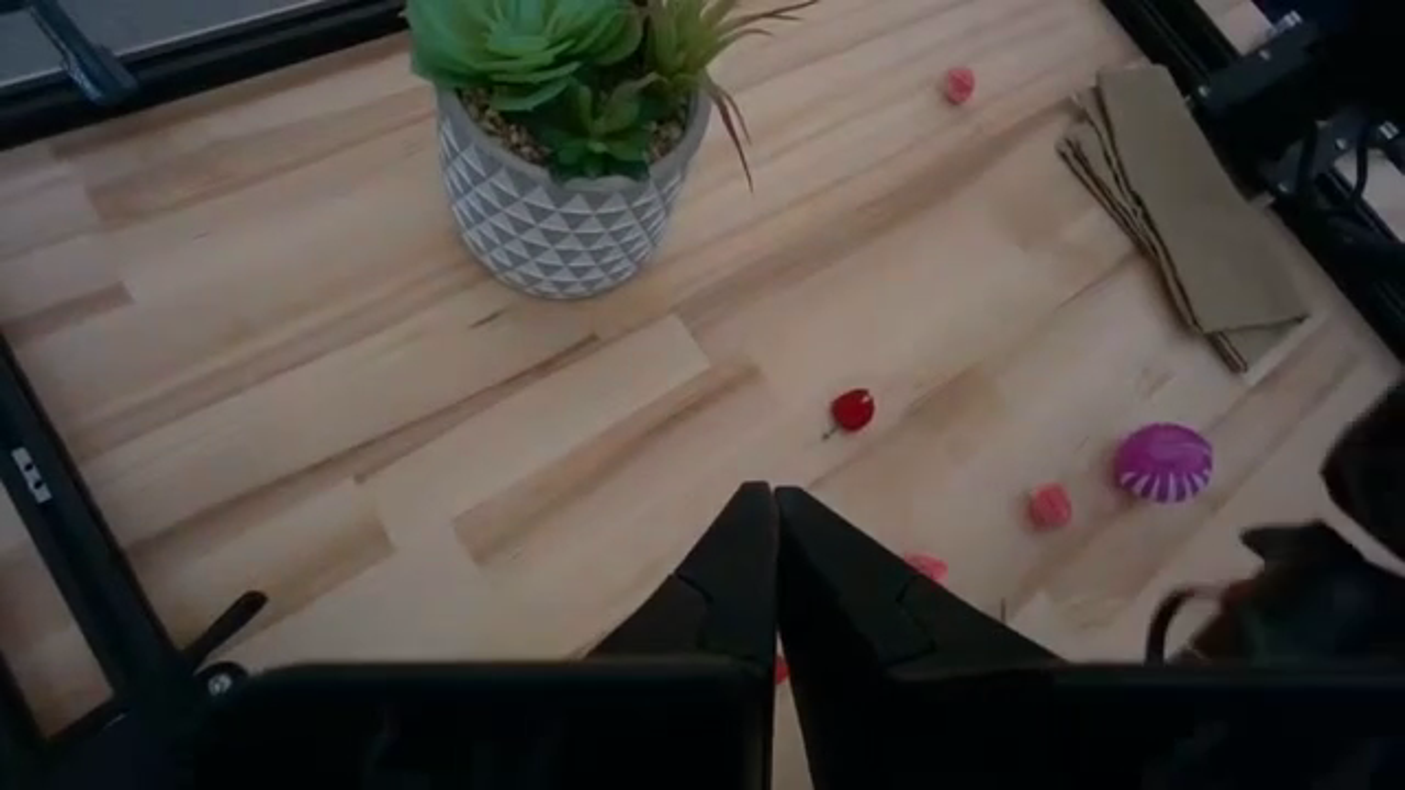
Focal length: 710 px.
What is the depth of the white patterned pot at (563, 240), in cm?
36.8
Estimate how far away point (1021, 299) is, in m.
0.52
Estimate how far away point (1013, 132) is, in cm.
57.5
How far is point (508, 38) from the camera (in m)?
0.30
